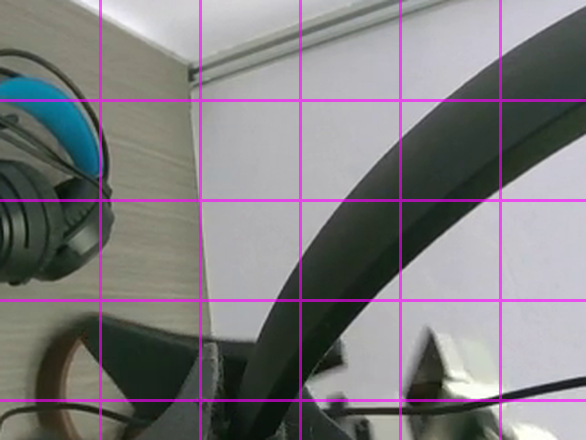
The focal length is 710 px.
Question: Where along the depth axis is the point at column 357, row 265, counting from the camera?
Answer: Roughly 0.088 meters

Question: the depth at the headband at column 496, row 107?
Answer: Roughly 0.085 meters

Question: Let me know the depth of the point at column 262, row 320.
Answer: Roughly 0.938 meters

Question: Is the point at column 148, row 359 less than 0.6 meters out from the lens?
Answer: Yes

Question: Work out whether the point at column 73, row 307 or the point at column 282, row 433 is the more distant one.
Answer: The point at column 73, row 307

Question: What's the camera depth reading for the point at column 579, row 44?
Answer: Roughly 0.084 meters

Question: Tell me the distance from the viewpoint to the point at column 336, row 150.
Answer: Roughly 0.931 meters

